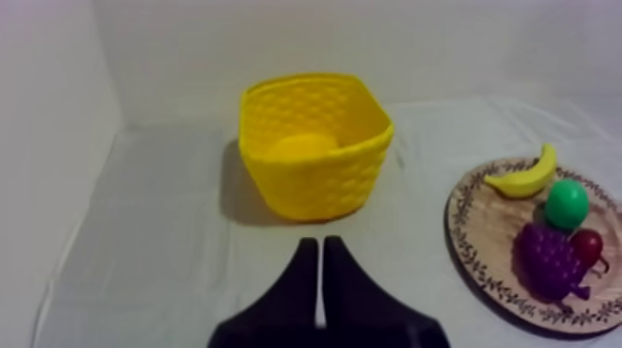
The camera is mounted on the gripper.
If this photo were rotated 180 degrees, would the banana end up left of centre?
yes
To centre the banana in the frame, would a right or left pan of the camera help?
right
